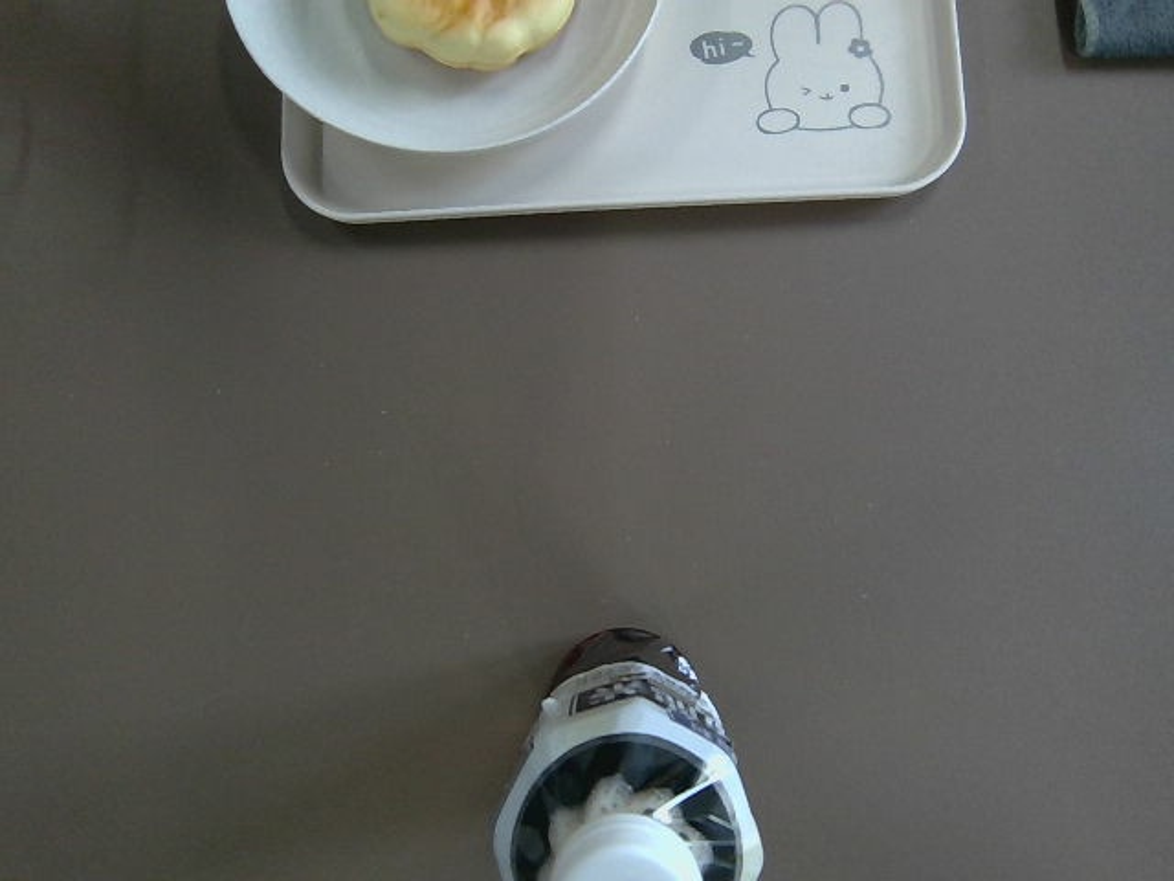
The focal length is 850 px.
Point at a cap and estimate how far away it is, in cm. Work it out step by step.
Pixel: (617, 845)
Opposite edges: (564, 847), (688, 847)
Apparent size = 688 − 564 = 124 px
Physical size ≈ 2.5 cm
Depth = focal length × physical size ÷ apparent size = 850 × 2.5 ÷ 124 = 17.1 cm
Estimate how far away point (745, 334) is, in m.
0.38
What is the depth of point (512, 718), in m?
0.37
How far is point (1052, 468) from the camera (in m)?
0.37
